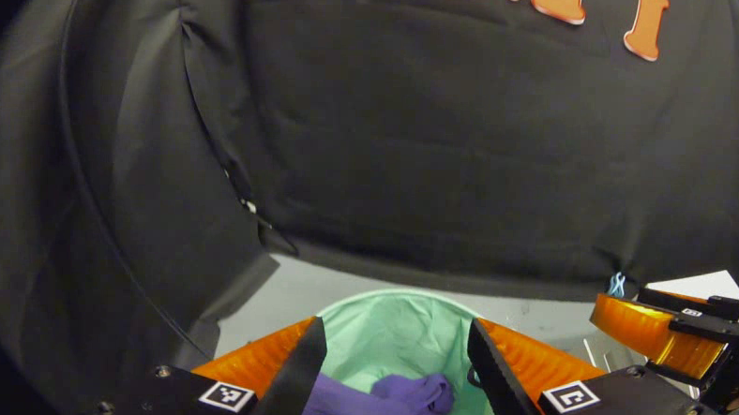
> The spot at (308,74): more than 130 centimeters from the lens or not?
No
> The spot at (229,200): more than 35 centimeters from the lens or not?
Yes
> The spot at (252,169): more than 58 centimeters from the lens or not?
Yes
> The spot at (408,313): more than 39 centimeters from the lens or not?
Yes
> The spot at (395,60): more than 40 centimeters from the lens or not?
Yes
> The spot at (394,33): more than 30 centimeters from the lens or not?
Yes
